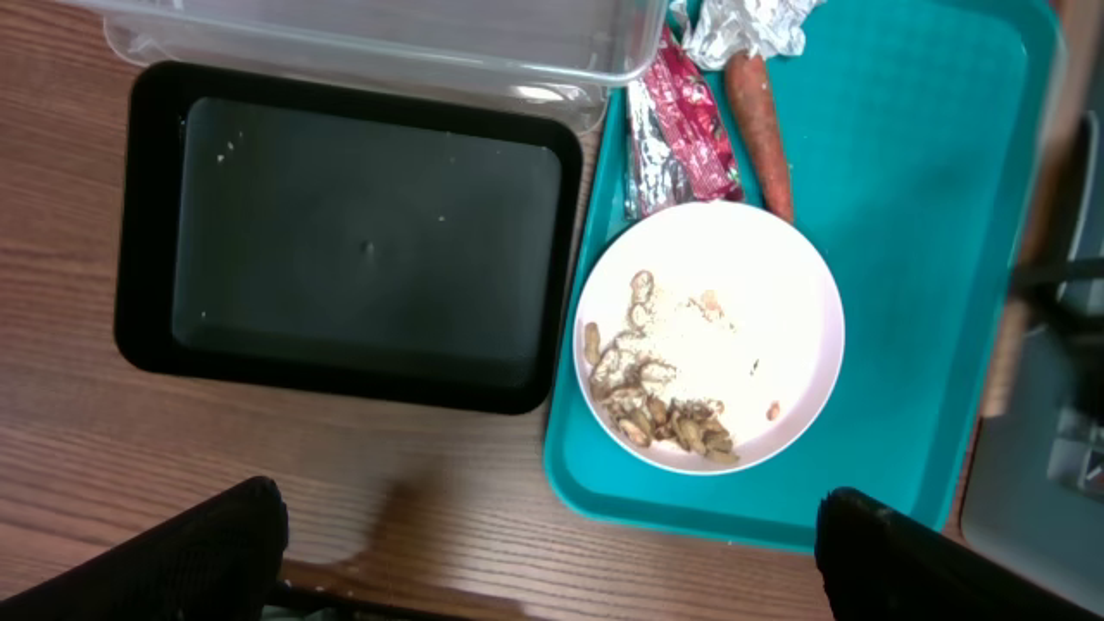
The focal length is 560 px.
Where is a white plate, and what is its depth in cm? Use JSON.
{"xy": [718, 247], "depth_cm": 38.3}
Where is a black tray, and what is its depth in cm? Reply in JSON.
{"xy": [351, 216], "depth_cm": 37.5}
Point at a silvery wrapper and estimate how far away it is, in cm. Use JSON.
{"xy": [752, 26], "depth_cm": 34.9}
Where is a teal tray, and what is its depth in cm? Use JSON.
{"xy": [915, 88], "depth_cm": 39.0}
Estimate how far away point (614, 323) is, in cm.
38.8
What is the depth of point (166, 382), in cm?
37.8
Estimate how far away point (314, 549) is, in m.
0.397
